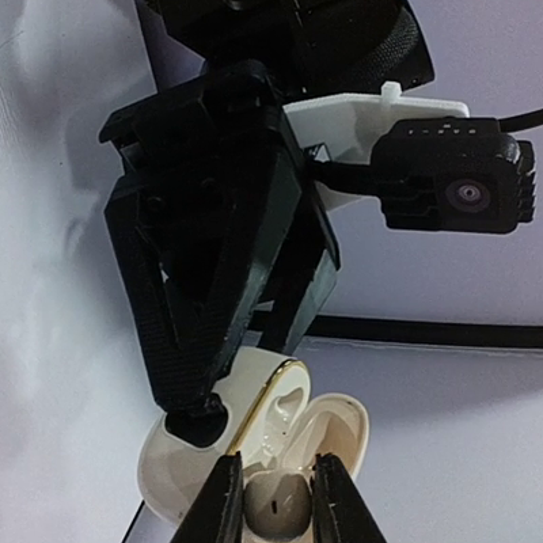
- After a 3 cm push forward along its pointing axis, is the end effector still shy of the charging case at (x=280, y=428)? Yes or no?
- no
